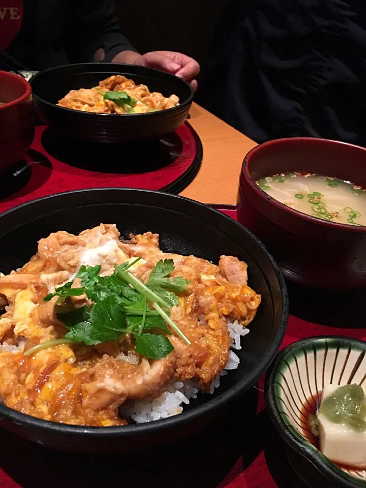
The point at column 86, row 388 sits 0.320 m from the camera.
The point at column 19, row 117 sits 0.461 m from the camera.
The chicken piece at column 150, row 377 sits 0.322 m from the camera.
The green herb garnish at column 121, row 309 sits 0.336 m from the camera.
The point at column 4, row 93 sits 0.499 m from the camera.
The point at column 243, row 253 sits 0.390 m from the camera.
